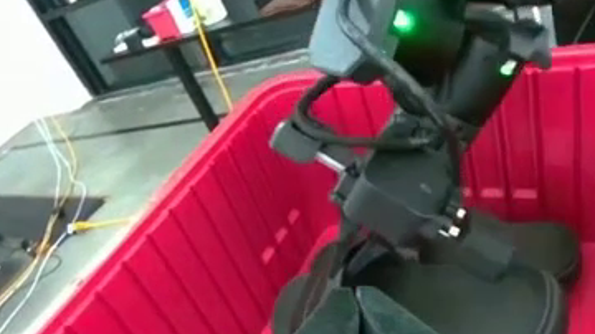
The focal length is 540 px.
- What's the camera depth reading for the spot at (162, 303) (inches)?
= 18.0
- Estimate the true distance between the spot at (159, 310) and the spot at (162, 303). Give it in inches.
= 0.3
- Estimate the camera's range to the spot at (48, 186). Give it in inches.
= 153.4
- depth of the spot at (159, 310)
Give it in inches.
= 17.8
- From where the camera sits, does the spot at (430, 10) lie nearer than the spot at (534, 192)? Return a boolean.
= True
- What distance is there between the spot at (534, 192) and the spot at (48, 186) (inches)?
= 155.0
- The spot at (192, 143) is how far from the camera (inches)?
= 140.4
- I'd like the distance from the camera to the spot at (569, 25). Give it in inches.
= 36.1
